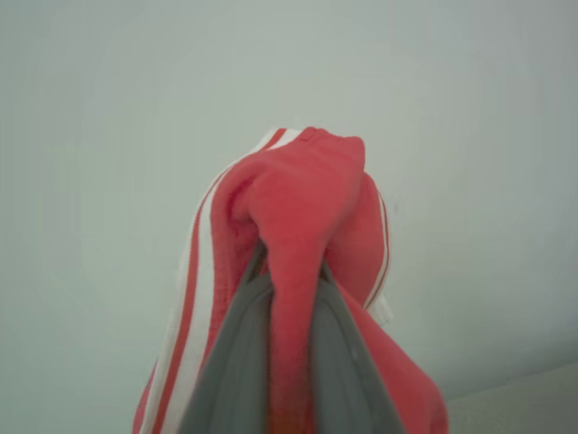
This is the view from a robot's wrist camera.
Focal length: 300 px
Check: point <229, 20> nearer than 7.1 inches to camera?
Nope.
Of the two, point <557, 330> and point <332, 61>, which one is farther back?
Point <557, 330>.
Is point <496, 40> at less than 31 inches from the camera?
Yep.
